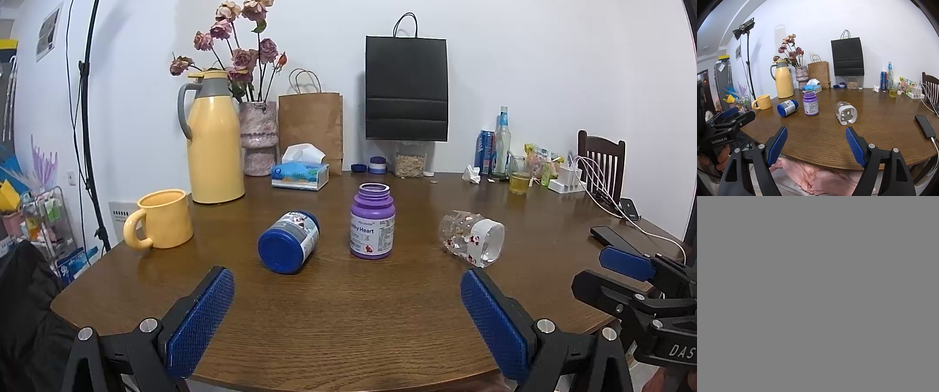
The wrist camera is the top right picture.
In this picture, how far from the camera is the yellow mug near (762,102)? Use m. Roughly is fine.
It's roughly 0.51 metres from the lens.
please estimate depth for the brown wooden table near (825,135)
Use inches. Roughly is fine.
11 inches or so.
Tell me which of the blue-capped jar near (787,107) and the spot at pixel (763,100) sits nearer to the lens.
That's the blue-capped jar near (787,107).
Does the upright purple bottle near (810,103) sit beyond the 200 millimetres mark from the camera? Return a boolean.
True
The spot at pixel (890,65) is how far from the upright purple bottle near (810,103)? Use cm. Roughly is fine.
That's roughly 79 centimetres.
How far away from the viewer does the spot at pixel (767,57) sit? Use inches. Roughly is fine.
43 inches, roughly.
